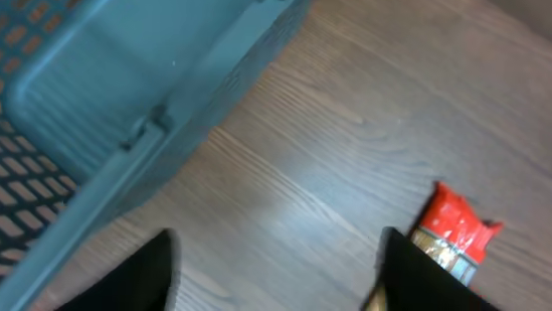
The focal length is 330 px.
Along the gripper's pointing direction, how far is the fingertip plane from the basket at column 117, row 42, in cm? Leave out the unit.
35.2
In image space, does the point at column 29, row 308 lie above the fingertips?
no
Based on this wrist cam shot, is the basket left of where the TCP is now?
yes
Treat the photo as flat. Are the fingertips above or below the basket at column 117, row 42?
below
